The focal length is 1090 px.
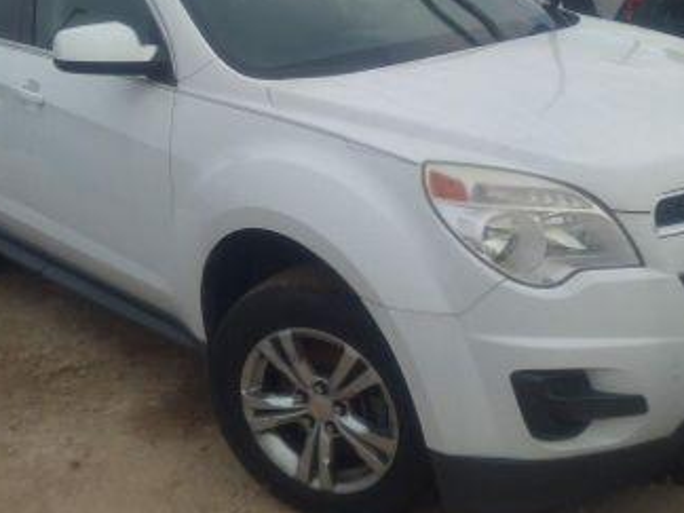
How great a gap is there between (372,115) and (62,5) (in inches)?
64.7

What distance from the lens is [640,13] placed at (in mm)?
5675

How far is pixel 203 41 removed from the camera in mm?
3269

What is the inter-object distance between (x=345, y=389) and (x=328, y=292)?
0.89ft

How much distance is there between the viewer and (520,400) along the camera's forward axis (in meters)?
2.53

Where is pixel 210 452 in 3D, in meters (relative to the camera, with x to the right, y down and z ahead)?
(-0.43, 0.64, 3.61)

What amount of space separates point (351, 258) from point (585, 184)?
23.5 inches

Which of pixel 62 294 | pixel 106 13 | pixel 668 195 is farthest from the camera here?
pixel 62 294

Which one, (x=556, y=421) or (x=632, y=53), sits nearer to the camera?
(x=556, y=421)

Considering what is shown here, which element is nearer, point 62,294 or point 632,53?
point 632,53

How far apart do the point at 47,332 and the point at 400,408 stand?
2.39m

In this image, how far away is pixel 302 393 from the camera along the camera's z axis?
303cm

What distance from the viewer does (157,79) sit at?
3334 millimetres

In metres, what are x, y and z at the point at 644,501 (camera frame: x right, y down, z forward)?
(0.88, 0.71, 3.13)

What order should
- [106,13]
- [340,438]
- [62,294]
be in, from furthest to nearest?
[62,294] → [106,13] → [340,438]

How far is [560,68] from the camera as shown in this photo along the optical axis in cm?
322

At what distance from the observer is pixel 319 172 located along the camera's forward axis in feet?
9.18

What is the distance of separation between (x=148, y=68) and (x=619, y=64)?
144cm

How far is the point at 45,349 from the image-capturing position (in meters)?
4.51

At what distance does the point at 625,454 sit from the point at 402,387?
56 centimetres

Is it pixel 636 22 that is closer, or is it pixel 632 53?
pixel 632 53

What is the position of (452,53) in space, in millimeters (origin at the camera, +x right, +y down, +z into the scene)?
(348, -636, 3379)

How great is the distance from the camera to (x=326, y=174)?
2.78m
